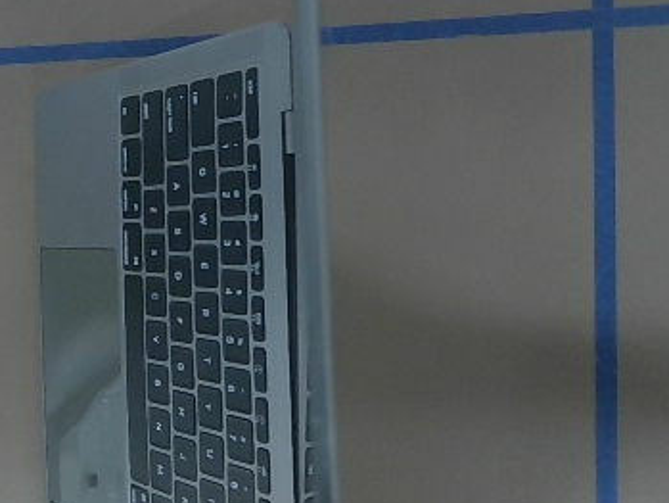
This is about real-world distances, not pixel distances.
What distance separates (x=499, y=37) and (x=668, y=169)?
10.6 cm

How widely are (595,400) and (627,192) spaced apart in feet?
0.340

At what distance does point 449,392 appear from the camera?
47.0 centimetres

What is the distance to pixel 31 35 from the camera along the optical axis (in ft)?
1.685

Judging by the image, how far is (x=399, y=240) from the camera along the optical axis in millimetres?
471

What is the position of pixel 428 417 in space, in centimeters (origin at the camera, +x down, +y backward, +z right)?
(8.6, -47.3, 4.8)

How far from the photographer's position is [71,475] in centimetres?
49.1

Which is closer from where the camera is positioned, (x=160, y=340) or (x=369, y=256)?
(x=160, y=340)

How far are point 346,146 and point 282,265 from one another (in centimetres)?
14.5

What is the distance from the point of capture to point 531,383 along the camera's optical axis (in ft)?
1.517

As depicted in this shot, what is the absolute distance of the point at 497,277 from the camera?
463mm

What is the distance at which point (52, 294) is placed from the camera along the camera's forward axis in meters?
0.500

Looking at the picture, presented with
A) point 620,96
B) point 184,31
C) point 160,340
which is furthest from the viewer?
point 184,31

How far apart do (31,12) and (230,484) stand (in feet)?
1.010

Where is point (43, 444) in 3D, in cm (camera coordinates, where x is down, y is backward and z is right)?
(11.4, -51.8, -17.2)

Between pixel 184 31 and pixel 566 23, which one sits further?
pixel 184 31

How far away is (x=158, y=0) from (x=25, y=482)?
294 mm

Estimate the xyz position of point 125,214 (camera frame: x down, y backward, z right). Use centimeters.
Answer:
(-1.9, -44.6, -10.6)

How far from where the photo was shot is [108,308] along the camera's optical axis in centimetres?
46.1

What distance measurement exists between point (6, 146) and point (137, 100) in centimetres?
12.2

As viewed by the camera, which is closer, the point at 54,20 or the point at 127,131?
the point at 127,131

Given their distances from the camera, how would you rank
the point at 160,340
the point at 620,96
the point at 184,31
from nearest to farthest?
the point at 160,340
the point at 620,96
the point at 184,31

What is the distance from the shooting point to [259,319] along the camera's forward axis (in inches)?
14.33
